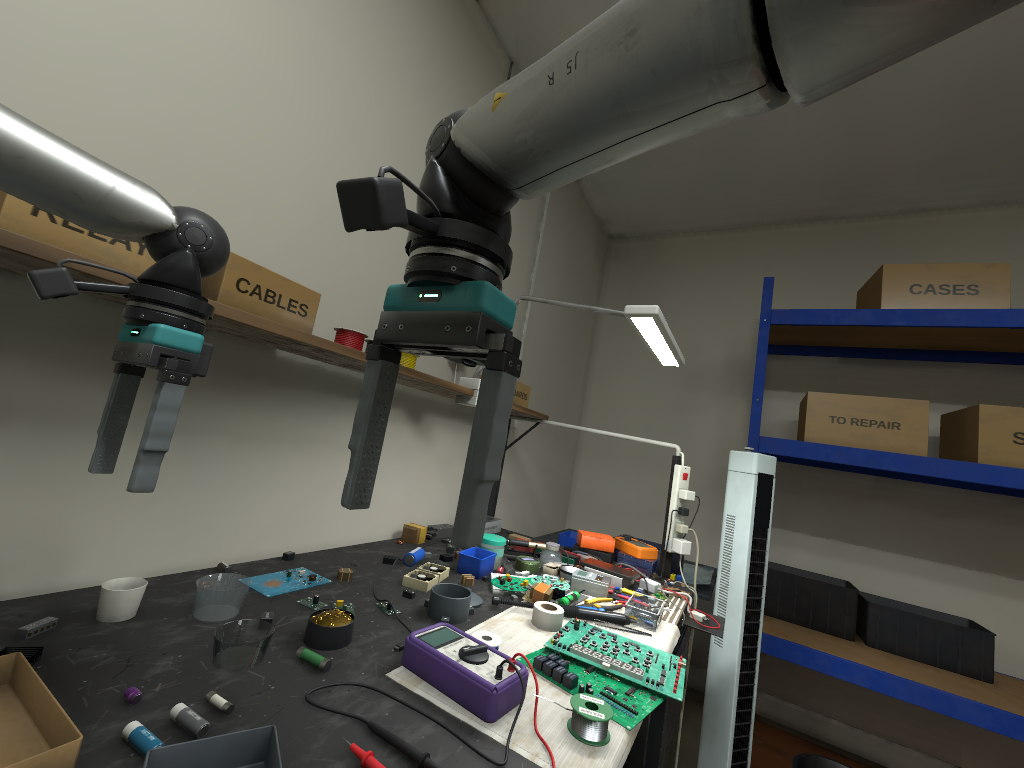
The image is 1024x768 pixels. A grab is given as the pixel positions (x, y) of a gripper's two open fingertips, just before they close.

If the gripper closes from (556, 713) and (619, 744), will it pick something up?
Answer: Yes

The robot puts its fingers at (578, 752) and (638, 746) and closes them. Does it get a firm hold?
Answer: No

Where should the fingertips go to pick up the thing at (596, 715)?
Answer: [[559, 715], [618, 736]]

